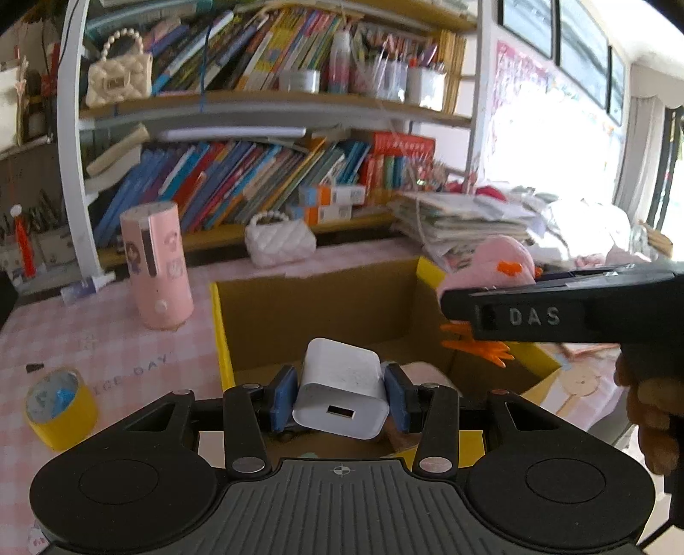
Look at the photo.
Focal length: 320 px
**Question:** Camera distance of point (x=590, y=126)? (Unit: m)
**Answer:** 1.527

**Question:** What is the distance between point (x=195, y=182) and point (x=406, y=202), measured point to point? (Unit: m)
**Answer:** 0.458

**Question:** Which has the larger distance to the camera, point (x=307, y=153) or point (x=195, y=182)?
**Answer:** point (x=307, y=153)

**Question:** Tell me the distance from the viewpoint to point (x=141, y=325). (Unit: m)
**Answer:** 0.398

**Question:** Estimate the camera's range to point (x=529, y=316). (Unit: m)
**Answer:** 0.103

